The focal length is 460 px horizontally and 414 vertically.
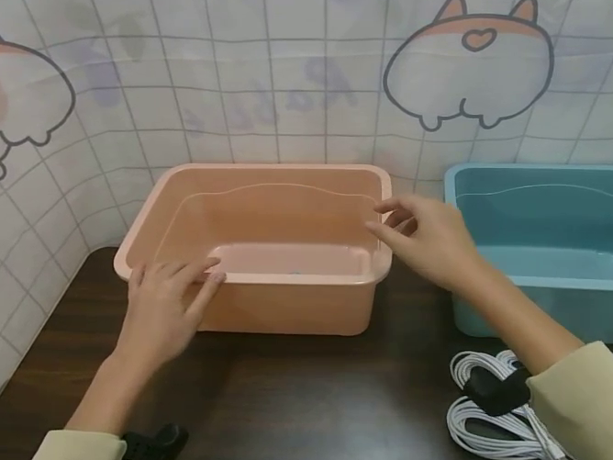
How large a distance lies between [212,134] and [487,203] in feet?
1.523

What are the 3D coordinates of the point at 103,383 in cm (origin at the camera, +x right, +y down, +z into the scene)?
(-17.6, 14.8, 41.5)

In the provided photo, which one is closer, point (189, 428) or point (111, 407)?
point (111, 407)

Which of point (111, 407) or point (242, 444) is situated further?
point (242, 444)

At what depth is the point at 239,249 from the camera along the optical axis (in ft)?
2.575

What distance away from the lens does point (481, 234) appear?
2.659 ft

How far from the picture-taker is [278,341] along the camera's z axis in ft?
2.114

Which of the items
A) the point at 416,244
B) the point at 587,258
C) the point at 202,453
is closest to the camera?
the point at 416,244

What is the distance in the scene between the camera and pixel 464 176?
0.647m

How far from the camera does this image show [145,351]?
1.402 feet

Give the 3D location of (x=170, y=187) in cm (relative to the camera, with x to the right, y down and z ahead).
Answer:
(-18.5, -6.5, 64.8)

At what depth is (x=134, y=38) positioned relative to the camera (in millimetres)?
590

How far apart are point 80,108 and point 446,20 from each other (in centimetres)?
48.9

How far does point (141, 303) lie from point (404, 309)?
388 mm

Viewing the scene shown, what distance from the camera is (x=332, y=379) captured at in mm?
588

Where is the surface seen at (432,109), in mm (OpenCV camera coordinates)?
(162, -171, 573)

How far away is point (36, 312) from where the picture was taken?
697 millimetres

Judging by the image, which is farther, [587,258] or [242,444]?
[587,258]

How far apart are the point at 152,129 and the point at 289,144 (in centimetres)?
19.9

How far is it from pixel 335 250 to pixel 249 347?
21.9 cm

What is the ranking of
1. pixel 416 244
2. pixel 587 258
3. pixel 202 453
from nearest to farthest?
1. pixel 416 244
2. pixel 202 453
3. pixel 587 258

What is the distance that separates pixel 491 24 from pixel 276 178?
1.131 feet

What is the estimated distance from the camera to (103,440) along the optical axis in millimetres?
373
